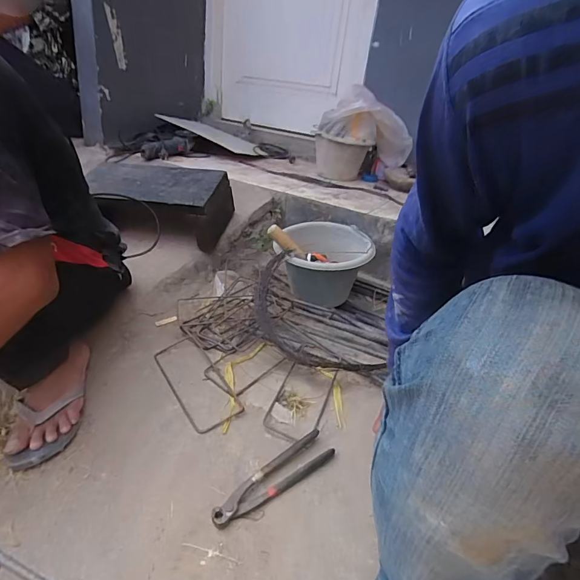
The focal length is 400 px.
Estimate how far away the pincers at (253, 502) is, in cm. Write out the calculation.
Edge pixels: (216, 527), (331, 448)
Real span ≈ 22.6 cm
Apparent span = √((331 − 216)² + (527 − 448)²) = 140 px
Depth = focal length × real span ÷ apparent span = 400 × 22.6 ÷ 140 = 64.6 cm
